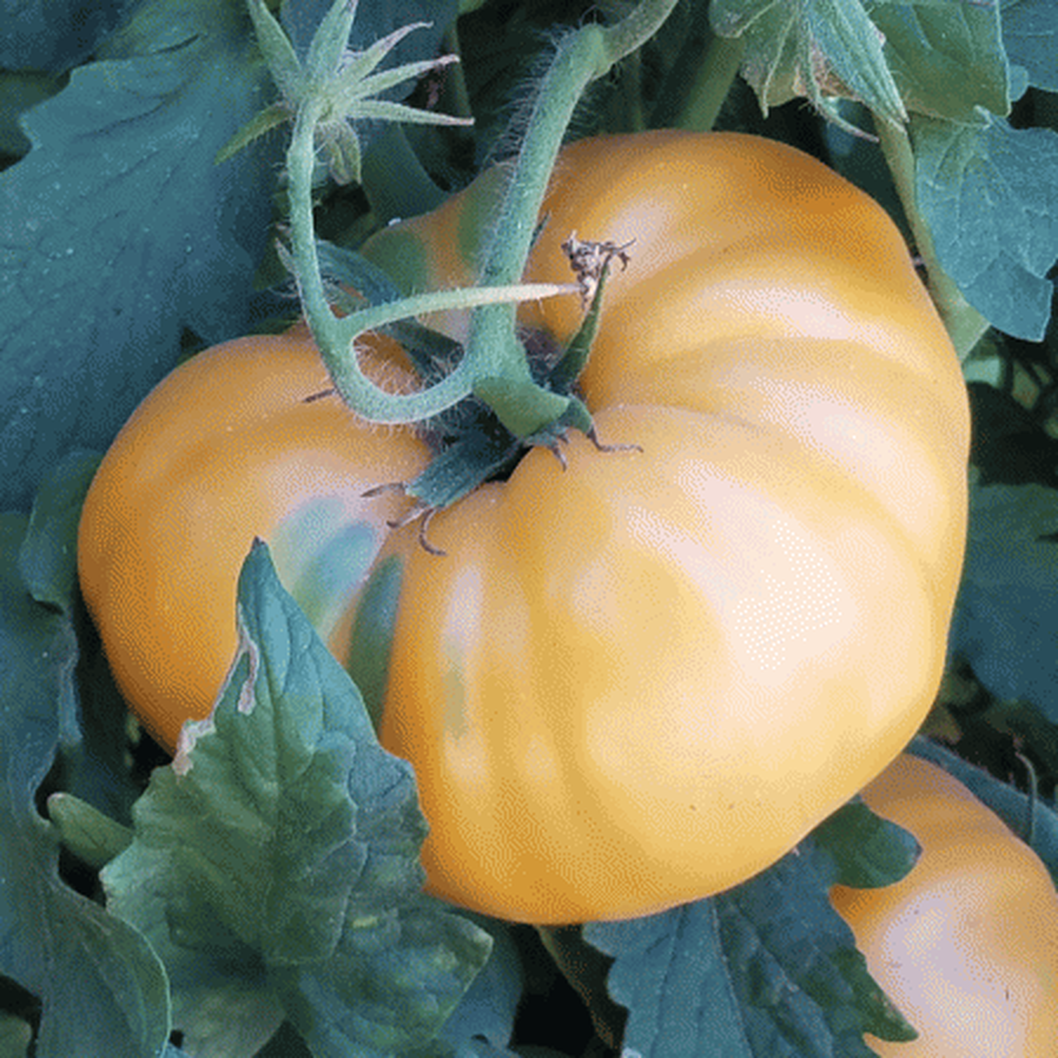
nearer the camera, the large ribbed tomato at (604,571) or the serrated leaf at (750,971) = large ribbed tomato
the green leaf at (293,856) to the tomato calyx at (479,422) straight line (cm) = 6.1
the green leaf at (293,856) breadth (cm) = 4.1
